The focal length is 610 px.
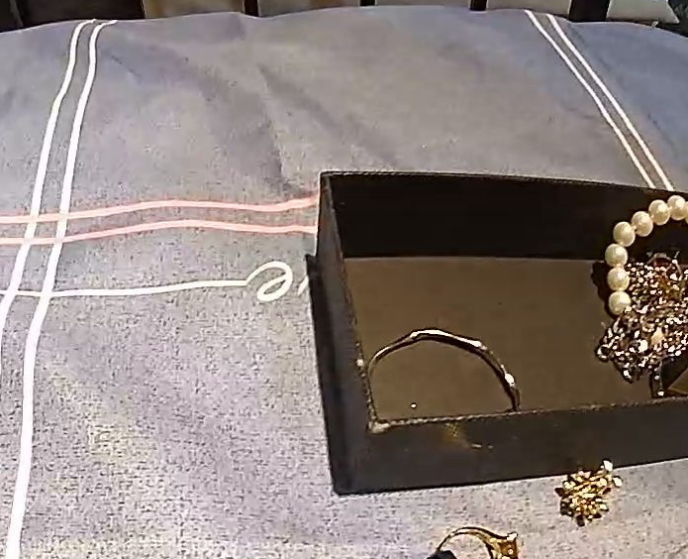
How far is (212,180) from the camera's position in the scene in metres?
0.251

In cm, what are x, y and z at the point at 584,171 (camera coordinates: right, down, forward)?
(12.7, -5.8, 29.5)

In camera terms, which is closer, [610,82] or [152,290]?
[152,290]

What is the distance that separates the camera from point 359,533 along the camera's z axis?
0.534 feet

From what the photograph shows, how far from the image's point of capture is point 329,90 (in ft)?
0.987

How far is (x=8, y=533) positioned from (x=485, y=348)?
6.64 inches

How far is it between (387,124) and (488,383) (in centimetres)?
14.1

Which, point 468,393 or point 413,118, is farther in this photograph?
point 413,118

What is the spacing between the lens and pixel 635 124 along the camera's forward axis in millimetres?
332

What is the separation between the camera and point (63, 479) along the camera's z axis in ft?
0.513

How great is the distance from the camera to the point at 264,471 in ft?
0.562

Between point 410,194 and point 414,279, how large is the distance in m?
0.034

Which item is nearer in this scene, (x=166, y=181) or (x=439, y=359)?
(x=439, y=359)

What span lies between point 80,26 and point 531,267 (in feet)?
0.971

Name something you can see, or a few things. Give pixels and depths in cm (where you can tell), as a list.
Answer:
- pearl bracelet (623, 238)
- thin bangle (446, 362)
- black open box (569, 434): 16.3 cm
- gold ring (486, 555)
- grey-blue bed cover (73, 362): 18.4 cm
- dark sparkly chain (652, 316)

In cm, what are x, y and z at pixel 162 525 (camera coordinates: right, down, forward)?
(-4.9, 6.8, 15.3)

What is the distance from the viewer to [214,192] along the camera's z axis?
247mm

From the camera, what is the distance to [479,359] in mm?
211
